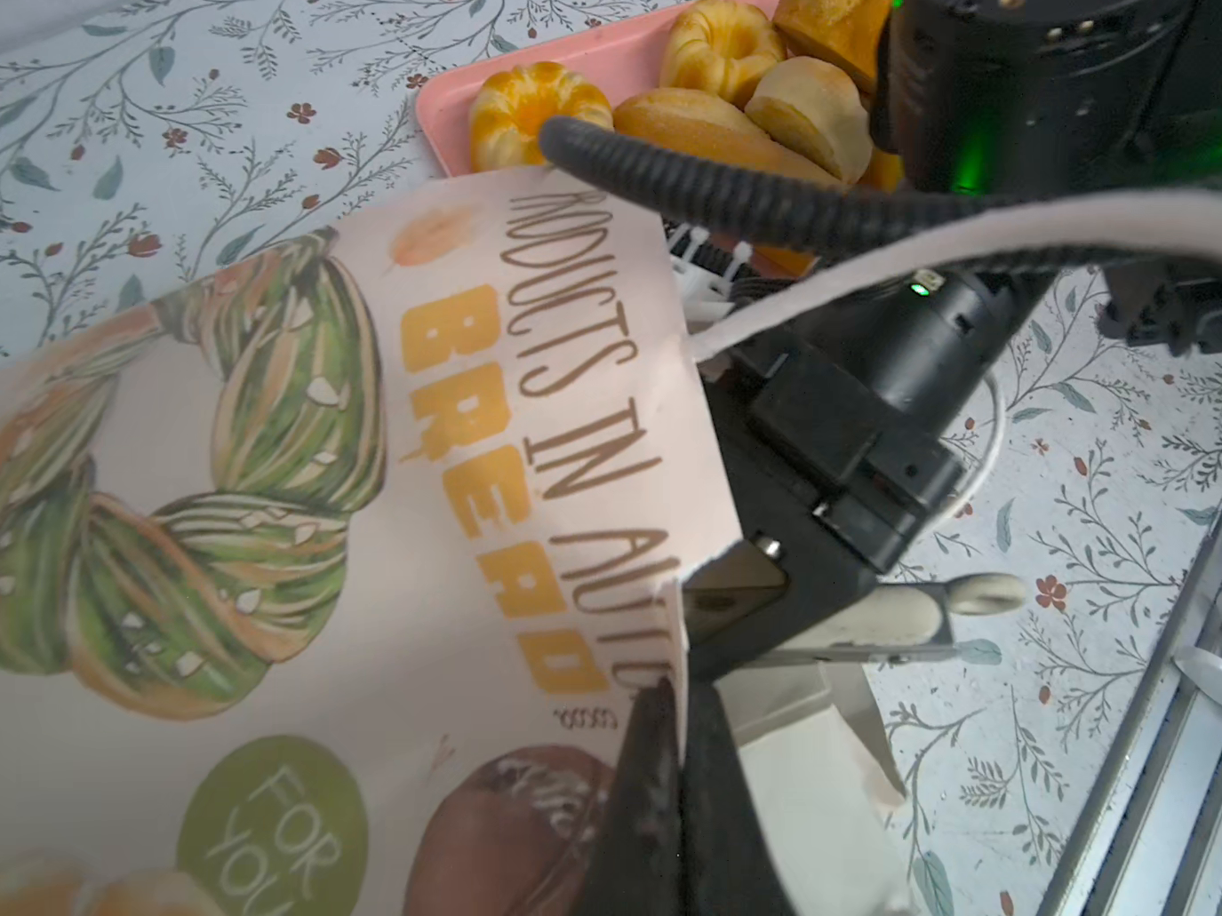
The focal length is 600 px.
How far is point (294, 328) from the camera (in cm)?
13.0
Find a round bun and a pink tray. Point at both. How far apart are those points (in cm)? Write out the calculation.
Round bun: at (523, 96), depth ≈ 35.8 cm
Pink tray: at (611, 55), depth ≈ 44.1 cm
Gap in the image plane ≈ 7.8 cm
Depth gap = 44.1 - 35.8 = 8.3 cm
Straight-line distance = √(gap in the image plane² + depth gap²) = √(7.8² + 8.3²) = 11.4 cm
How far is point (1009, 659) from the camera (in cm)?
30.9
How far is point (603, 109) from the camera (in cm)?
36.1
